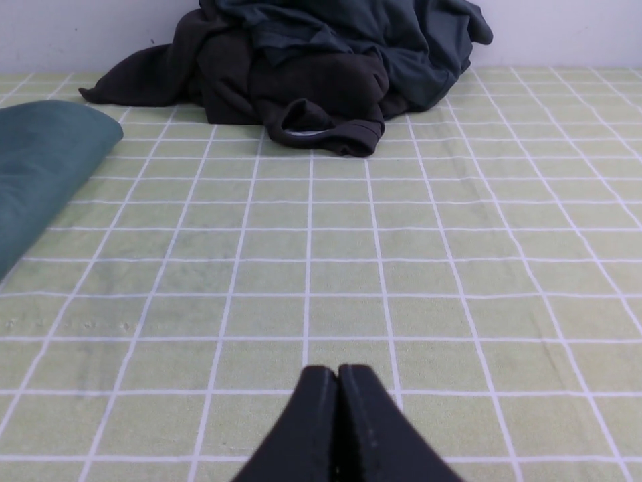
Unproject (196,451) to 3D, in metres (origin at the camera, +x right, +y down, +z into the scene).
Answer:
(-0.055, 0.094, 0.270)

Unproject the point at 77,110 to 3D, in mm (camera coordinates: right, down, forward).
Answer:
(-204, -109, 512)

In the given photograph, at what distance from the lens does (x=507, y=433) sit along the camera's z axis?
276 mm

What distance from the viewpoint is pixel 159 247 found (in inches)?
16.09

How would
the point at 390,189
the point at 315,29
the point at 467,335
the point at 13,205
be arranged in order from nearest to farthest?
the point at 467,335, the point at 13,205, the point at 390,189, the point at 315,29

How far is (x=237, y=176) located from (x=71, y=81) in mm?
307

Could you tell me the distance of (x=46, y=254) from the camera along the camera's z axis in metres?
0.40

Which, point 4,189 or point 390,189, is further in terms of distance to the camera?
point 390,189

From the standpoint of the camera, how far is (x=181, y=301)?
35.9cm

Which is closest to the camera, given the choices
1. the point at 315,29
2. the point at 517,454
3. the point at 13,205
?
the point at 517,454

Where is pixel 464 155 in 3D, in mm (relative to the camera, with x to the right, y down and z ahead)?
(123, -73, 522)

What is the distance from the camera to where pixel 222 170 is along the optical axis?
19.87 inches

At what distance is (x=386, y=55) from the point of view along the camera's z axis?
0.59 meters

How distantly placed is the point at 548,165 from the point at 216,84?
308mm

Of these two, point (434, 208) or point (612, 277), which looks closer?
point (612, 277)

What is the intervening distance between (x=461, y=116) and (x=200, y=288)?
13.57 inches

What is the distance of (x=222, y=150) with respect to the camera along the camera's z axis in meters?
0.54

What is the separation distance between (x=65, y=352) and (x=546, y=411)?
0.25 meters

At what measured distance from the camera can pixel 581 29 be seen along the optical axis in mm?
712

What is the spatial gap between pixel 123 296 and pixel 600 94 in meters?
0.54

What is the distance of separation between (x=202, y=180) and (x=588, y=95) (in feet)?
1.38

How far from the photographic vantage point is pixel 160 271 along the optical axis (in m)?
0.39
